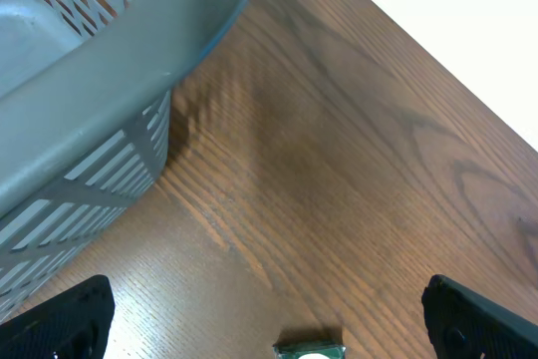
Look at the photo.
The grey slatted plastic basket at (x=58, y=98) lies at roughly 8.1 cm from the camera.
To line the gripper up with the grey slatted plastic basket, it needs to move 5.1 cm to the left.
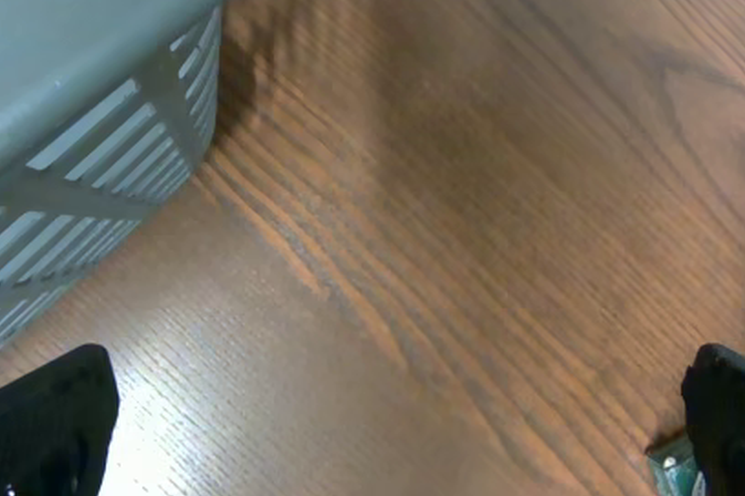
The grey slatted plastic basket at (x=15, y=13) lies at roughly 8.1 cm from the camera.
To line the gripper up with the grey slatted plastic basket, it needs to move 5.1 cm to the left.
